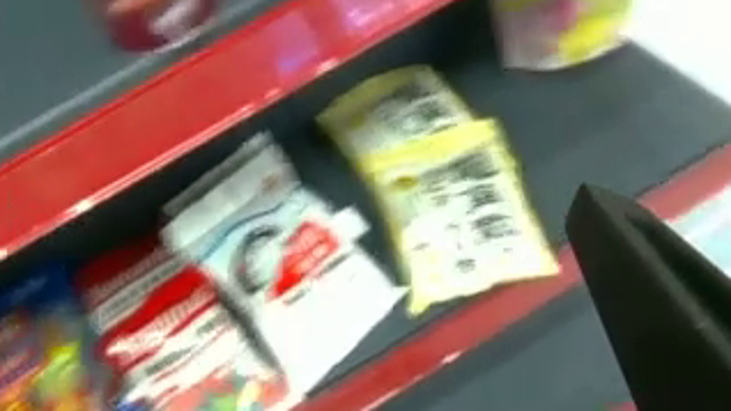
How long would a straight line from the snack bags located at (274, 283) to the shelf located at (251, 53) be?
=> About 38.5 centimeters apart.
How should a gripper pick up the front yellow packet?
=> Gently, without squeezing hard
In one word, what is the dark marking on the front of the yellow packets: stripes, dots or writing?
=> Writing
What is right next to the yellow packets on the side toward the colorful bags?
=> A mostly white packet with a red patch is next to the yellow packets.
